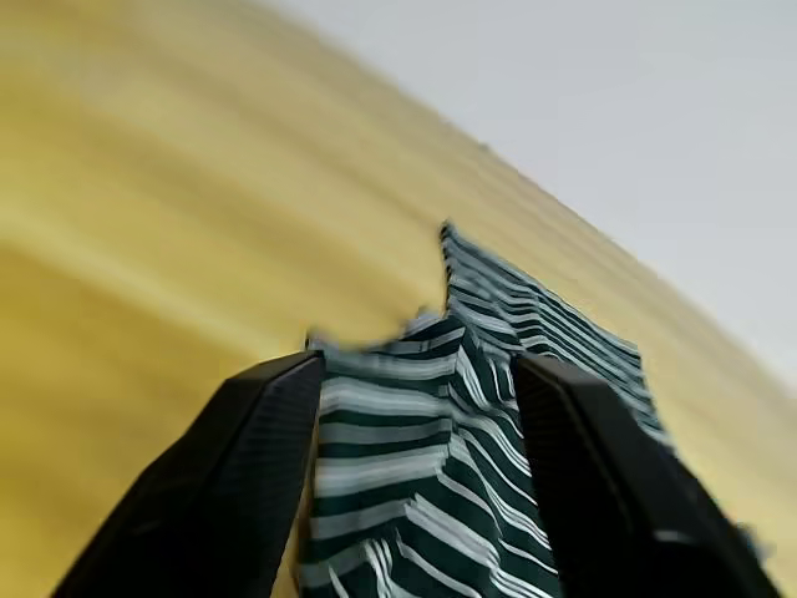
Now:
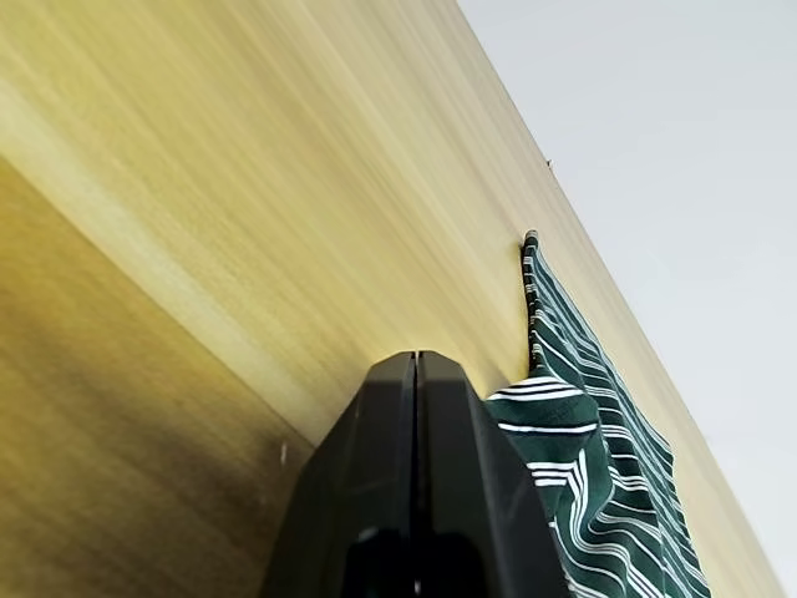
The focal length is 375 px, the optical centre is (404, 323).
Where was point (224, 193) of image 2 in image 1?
[209, 267]
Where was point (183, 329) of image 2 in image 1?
[205, 327]
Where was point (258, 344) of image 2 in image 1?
[241, 328]
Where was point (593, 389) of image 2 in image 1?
[518, 316]
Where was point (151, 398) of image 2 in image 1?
[199, 352]
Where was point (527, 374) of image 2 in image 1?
[448, 317]
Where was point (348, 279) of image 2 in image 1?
[287, 289]
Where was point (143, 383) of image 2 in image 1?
[195, 348]
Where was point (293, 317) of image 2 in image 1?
[257, 313]
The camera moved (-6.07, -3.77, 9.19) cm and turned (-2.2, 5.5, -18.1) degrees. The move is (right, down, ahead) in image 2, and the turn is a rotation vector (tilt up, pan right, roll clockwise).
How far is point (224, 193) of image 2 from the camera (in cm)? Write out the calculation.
In image 1: (209, 267)
Lens distortion: small
Without the rotation = (209, 267) rotated by (2.2, -5.5, 18.1) degrees = (191, 181)
Shift in x = 191 − 224 = -33 px
Pixels from centre = 191 − 404 = -213 px
Depth = (focal length × move right − pixels from centre × move ahead) / shift = (375 × (-6.07) − (-213) × 9.19) / (-33) = (-2276.25 − (-1957.47)) / (-33) = -318.78 / (-33) = 9.7 cm
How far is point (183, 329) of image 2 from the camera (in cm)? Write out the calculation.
In image 1: (205, 327)
Lens distortion: small
Without the rotation = (205, 327) rotated by (2.2, -5.5, 18.1) degrees = (168, 241)
Shift in y = 241 − 329 = -88 px
Pixels from centre = 241 − 323 = -82 px
Depth = (focal length × move down − pixels from centre × move ahead) / shift = (375 × (-3.77) − (-82) × 9.19) / (-88) = (-1413.75 − (-753.58)) / (-88) = -660.17 / (-88) = 7.5 cm
